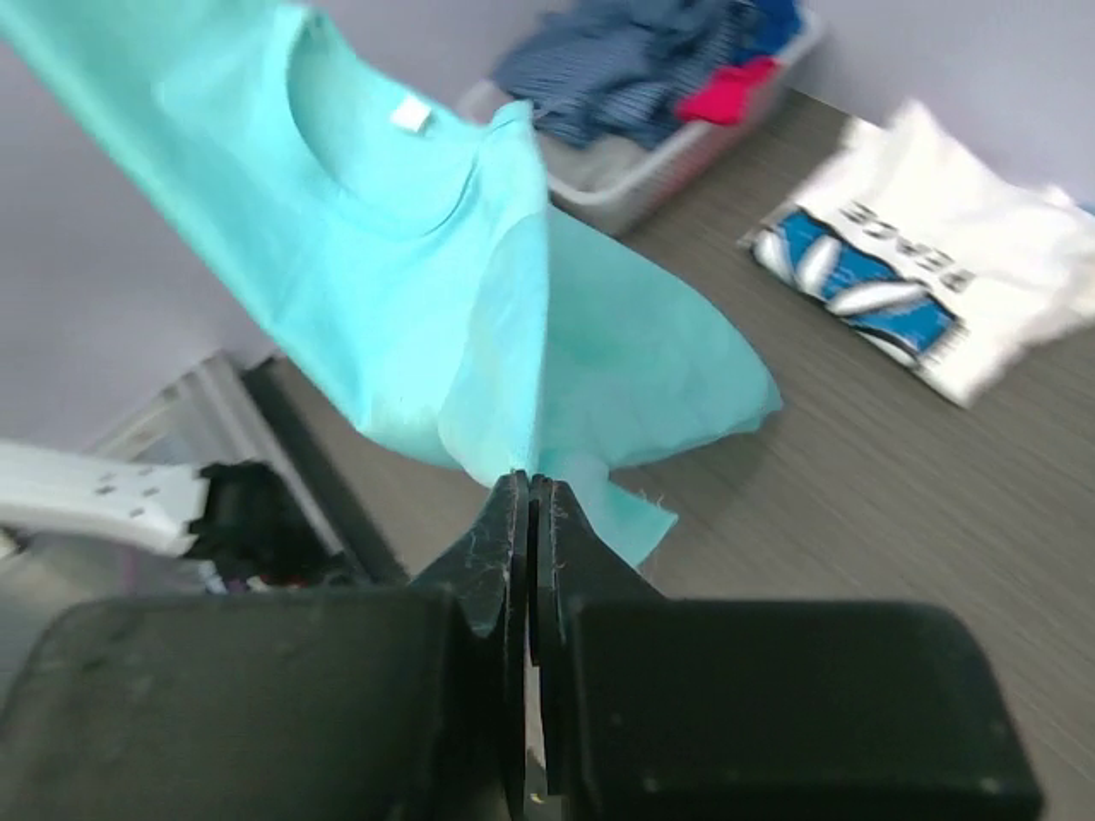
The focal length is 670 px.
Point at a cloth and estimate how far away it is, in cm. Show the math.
Pixel: (952, 265)
Opposite edges: (823, 165), (1060, 335)
Size in pixels = √((1060 - 823)² + (335 - 165)²) = 292 px
True size ≈ 26.7 cm
Depth = focal length × true size / size in pixels = 670 × 26.7 / 292 = 61.3 cm
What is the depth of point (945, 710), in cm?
3.1
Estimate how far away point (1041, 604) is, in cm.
49.2
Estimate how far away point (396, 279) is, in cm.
30.7
